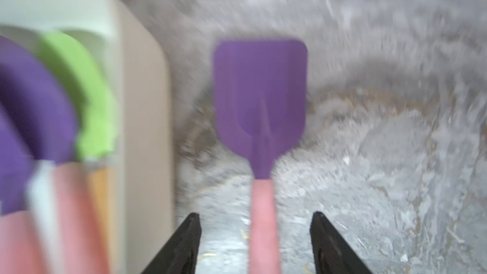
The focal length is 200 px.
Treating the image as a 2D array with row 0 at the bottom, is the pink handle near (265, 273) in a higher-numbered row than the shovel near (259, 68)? no
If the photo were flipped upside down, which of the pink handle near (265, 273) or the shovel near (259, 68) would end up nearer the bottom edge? the shovel
